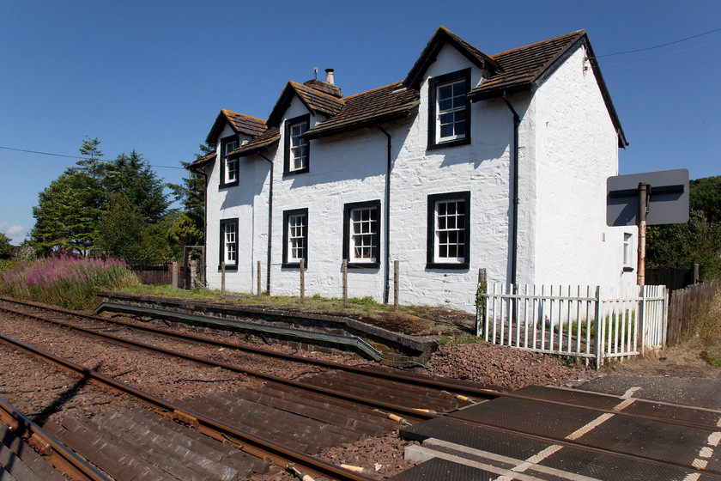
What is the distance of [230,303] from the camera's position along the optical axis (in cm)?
1471

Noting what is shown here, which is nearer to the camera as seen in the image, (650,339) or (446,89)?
(650,339)

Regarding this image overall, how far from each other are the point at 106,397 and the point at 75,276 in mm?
14572

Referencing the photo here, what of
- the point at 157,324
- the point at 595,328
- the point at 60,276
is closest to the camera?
the point at 595,328

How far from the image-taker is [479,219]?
1302 centimetres

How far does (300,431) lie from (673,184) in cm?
787

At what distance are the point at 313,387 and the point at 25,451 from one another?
3.51 m

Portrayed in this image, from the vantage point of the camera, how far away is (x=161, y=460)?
502 centimetres

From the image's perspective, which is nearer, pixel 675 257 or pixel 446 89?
pixel 446 89

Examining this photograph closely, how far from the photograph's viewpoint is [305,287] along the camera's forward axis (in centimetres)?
1744

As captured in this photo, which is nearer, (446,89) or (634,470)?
(634,470)

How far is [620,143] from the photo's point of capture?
1742 centimetres

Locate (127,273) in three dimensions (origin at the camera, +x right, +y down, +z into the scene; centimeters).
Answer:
(-931, 132, 2052)

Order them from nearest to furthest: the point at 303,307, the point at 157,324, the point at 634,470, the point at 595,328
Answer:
1. the point at 634,470
2. the point at 595,328
3. the point at 303,307
4. the point at 157,324

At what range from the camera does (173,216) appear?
221 ft

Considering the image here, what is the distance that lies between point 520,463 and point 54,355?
30.7ft

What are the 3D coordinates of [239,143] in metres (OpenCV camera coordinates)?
(-5.05, -4.02, 21.36)

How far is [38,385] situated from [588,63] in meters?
15.0

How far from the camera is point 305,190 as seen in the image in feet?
58.3

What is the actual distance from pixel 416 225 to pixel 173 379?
805cm

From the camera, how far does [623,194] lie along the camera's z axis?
32.1 ft

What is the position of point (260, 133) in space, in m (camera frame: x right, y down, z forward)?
(-4.19, -4.48, 21.52)

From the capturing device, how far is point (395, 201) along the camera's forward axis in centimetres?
1489
